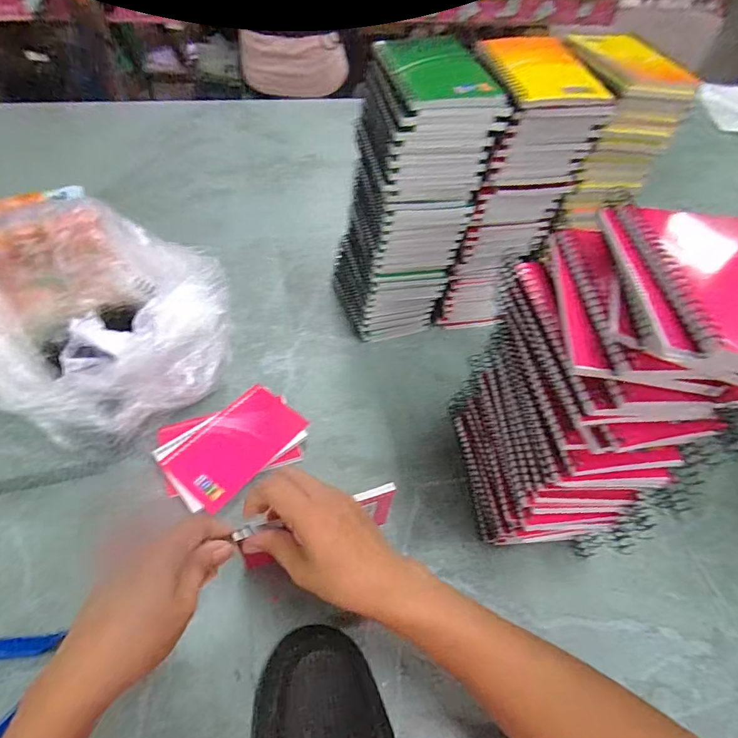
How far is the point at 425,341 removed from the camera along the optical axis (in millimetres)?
597

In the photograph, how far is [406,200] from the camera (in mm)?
428

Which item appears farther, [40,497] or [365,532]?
[40,497]

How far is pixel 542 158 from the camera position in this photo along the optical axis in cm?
43.6

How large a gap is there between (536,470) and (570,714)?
0.477ft

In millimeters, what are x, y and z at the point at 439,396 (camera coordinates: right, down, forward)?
(84, 33, 542)

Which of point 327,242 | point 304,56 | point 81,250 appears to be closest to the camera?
point 81,250

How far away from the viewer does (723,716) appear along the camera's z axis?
0.36 meters

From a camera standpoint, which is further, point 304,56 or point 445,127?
point 304,56

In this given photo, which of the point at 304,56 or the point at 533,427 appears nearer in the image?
the point at 533,427

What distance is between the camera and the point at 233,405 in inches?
19.47

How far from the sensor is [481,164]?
41.5 centimetres

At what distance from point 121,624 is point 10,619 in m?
0.20

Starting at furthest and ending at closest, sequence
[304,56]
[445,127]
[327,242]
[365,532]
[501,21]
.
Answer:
[501,21], [304,56], [327,242], [445,127], [365,532]

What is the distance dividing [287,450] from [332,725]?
229 millimetres

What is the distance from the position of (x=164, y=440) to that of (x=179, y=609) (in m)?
0.22

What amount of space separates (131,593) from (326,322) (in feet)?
1.29

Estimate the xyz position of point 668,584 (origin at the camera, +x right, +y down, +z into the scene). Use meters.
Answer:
(0.274, 0.197, 0.414)

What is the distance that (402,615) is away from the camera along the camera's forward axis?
0.953ft

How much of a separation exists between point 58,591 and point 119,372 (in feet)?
0.62

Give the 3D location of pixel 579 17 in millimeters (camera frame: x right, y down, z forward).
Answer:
(893, -1486, 1938)

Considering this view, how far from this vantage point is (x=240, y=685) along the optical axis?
1.136 feet

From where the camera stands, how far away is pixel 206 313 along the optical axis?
1.535 feet
